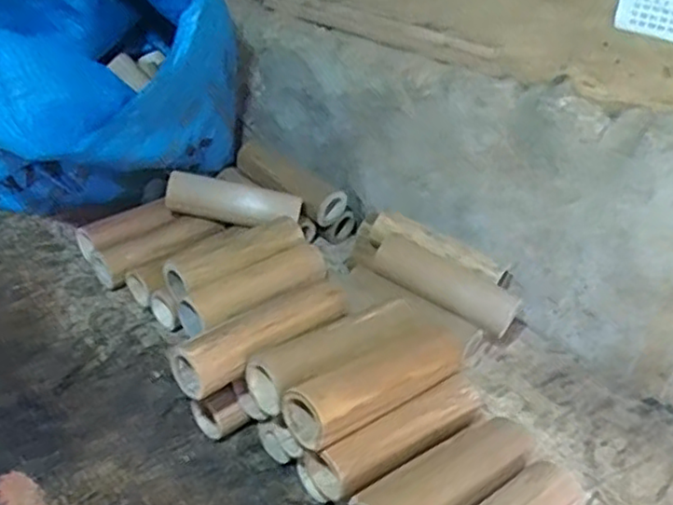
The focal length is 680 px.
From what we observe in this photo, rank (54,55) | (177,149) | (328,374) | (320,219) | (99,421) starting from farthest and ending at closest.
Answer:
(320,219) > (177,149) > (54,55) > (99,421) > (328,374)

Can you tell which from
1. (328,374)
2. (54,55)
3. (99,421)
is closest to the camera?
(328,374)

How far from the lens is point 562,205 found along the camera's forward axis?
85.4 centimetres

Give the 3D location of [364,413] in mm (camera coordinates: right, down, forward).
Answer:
(24, 138, 581)

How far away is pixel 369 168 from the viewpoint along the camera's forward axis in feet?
3.329

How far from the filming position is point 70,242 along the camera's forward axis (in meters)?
0.924

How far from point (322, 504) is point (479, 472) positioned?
154 millimetres

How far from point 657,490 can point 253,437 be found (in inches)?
16.75

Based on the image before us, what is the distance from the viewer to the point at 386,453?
0.602 m

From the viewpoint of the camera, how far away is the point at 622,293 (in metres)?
0.848

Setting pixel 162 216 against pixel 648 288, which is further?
pixel 162 216

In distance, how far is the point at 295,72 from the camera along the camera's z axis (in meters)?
1.035

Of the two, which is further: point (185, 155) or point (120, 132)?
point (185, 155)

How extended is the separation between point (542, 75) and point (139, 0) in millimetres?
531

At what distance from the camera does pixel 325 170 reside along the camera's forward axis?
3.525 feet

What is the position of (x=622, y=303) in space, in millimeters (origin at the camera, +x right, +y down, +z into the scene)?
(344, 63, 854)

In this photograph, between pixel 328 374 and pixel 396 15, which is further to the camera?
pixel 396 15

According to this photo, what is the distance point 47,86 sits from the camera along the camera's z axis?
0.754m

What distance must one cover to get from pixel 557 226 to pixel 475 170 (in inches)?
5.12

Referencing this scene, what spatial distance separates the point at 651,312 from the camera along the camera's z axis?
2.732 ft

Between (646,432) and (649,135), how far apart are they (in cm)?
33.6

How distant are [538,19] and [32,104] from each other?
0.597 metres

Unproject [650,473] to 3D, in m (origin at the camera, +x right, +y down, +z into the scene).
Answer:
(0.334, 0.237, 0.742)
